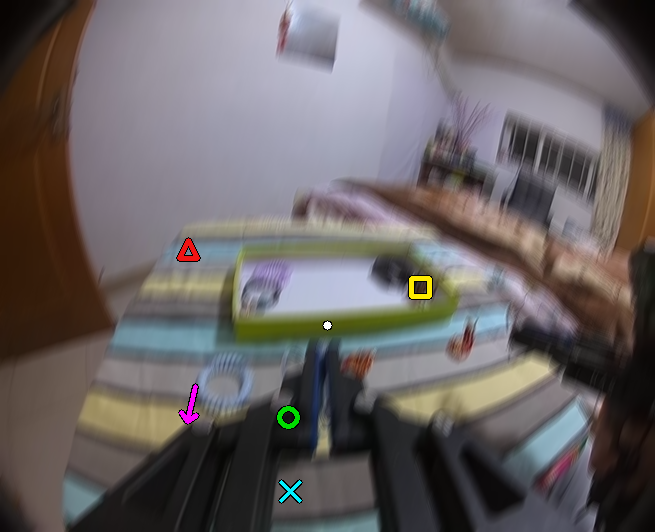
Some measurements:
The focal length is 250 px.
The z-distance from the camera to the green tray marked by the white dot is 0.26 metres.
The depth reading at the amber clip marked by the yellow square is 0.34 metres.
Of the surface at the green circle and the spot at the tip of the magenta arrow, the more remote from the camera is the spot at the tip of the magenta arrow.
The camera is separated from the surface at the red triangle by 0.40 metres.
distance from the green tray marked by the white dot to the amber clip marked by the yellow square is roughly 0.16 metres
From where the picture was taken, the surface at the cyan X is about 0.13 metres away.
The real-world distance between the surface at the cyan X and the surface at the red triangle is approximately 0.40 metres.
